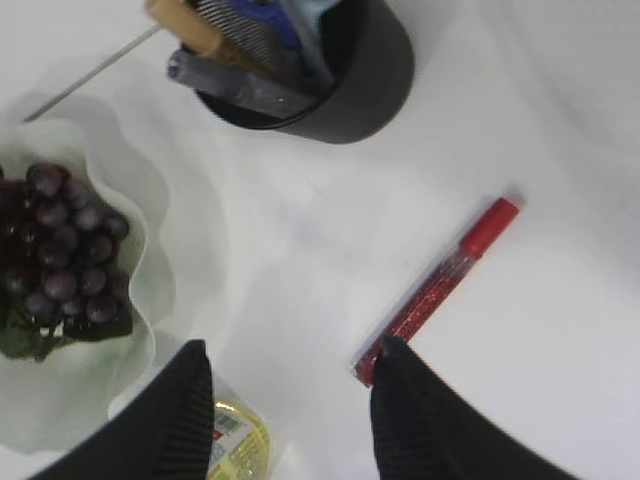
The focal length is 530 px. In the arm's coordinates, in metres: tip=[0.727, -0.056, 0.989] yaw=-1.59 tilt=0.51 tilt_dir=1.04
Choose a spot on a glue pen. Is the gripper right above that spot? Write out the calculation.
Glue pen: at (438, 287)
Spot straight below the gripper: (436, 229)
Error right in the picture: about 0.005 m
Error up in the picture: about -0.029 m
Picture right, in the arm's axes = (cos(yaw), sin(yaw)) = (cos(-1.59), sin(-1.59)) = (-0.019, -1.000)
Picture up, in the arm's axes = (-sin(yaw), cos(yaw)) = (1.000, -0.019)
Move = error right * picture right + error up * picture up = 0.005 * (-0.019, -1.000) + (-0.029) * (1.000, -0.019) = (-0.029, -0.004) m
New position = tip + move = (0.727, -0.056) + (-0.029, -0.004) = (0.698, -0.060) m
Distance to move = sqrt((-0.029)^2 + (-0.004)^2) = 0.029 m
Lined up (within 0.02 m)? 0.029 >= 0.02, so no
